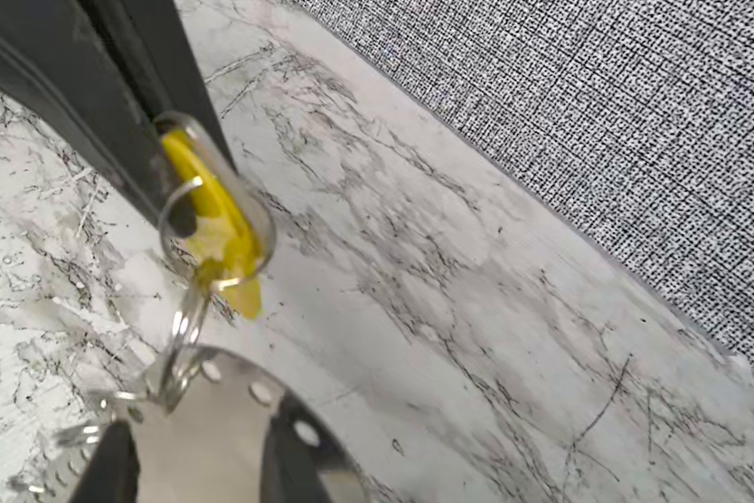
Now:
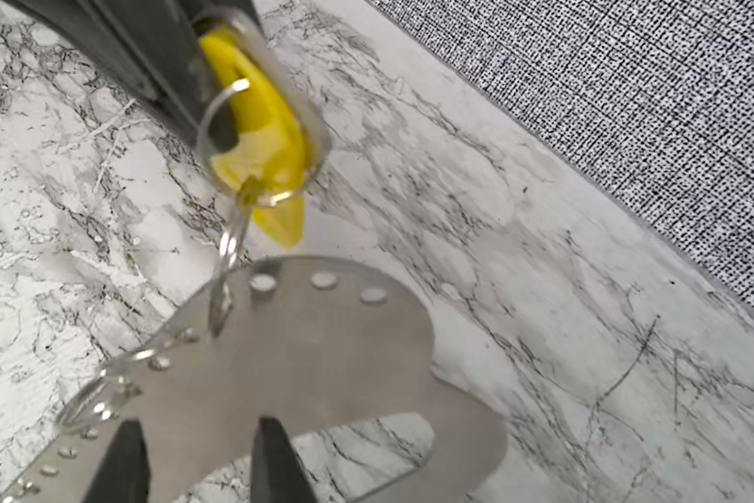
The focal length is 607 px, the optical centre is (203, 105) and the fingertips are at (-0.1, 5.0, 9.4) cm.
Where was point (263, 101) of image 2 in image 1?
[214, 198]
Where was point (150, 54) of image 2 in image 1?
[114, 151]
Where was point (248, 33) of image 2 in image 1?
[199, 137]
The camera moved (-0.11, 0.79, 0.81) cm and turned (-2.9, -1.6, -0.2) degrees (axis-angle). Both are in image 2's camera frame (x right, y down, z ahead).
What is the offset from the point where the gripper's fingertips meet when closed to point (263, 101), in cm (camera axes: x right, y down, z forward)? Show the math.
In image 1: (214, 198)
Lens distortion: small, but non-square pixels can throw off triangulation
Estimated depth ≈ 8.2 cm
Right of the camera = (x - centre x) × depth / focal length = (263 - 203) × 8.2 / 607 = 0.8 cm
Down from the camera = (y - centre y) × depth / focal length = (101 - 105) × 8.2 / 607 = -0.1 cm
Offset = (right, down, depth) - fingertips = (0.8, -0.1, 8.2) - (-0.1, 5.0, 9.4) = (0.9, -5.1, -1.2) cm
If I closed now, would that point be between the fingertips? no
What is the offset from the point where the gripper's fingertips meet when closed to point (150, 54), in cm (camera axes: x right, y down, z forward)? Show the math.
In image 1: (114, 151)
Lens distortion: small, but non-square pixels can throw off triangulation
Estimated depth ≈ 8.2 cm
Right of the camera = (x - centre x) × depth / focal length = (150 - 203) × 8.2 / 607 = -0.7 cm
Down from the camera = (y - centre y) × depth / focal length = (54 - 105) × 8.2 / 607 = -0.7 cm
Offset = (right, down, depth) - fingertips = (-0.7, -0.7, 8.2) - (-0.1, 5.0, 9.4) = (-0.6, -5.7, -1.2) cm
If I closed now, would that point be between the fingertips? no
